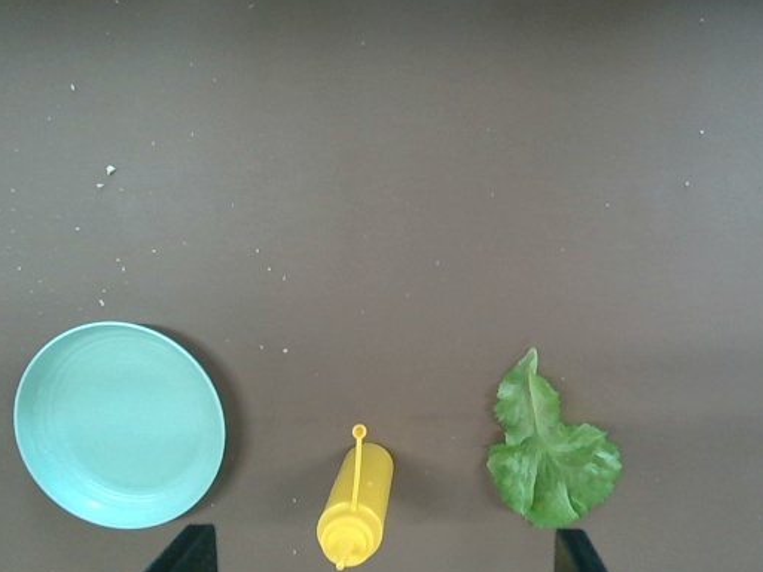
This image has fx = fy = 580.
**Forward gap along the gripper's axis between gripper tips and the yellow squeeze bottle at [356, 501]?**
24.7 centimetres

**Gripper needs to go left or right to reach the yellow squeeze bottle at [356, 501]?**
left

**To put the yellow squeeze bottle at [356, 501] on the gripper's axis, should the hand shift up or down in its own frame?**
down

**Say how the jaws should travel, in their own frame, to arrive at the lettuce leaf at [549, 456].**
right: 12.7 centimetres, then down: 10.0 centimetres, then forward: 36.6 centimetres

